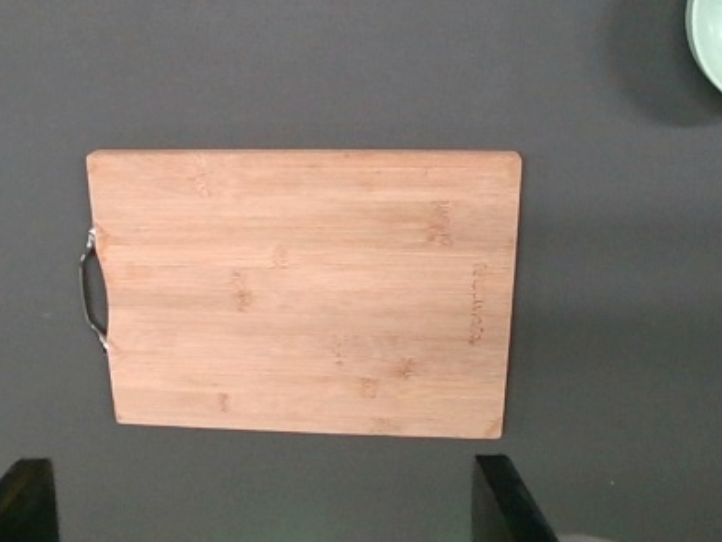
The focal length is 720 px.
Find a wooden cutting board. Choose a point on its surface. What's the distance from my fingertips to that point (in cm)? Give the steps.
Where the fingertips would meet: at (266, 503), depth ≈ 16.4 cm
Wooden cutting board: at (295, 290), depth ≈ 56.8 cm
Forward = object depth − fingertip depth = 56.8 − 16.4 = 40.4 cm
Right of the fingertips ≈ -0.2 cm
Down from the fingertips ≈ -1.7 cm
Total distance = √(forward² + right² + down²) = √(40.4² + (-0.2)² + (-1.7)²) = 40.4 cm
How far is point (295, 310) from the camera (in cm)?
57.3
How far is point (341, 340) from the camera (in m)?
0.58
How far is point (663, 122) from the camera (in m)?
0.52
